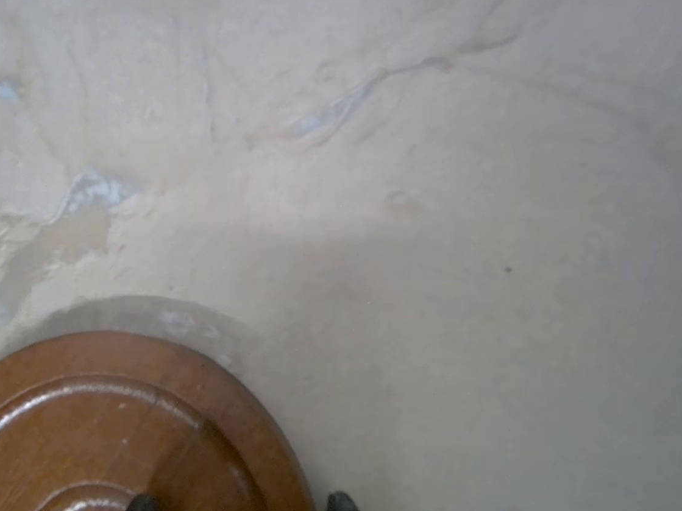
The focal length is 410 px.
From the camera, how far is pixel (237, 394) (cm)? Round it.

It's 9 centimeters away.

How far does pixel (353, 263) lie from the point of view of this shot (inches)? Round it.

It's roughly 4 inches from the lens.

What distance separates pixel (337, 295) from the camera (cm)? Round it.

11 centimeters or so.

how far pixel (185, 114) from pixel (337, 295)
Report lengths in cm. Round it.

7 centimeters or so.

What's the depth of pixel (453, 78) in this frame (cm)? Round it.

About 13 centimeters.

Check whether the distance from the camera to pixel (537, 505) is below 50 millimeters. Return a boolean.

False

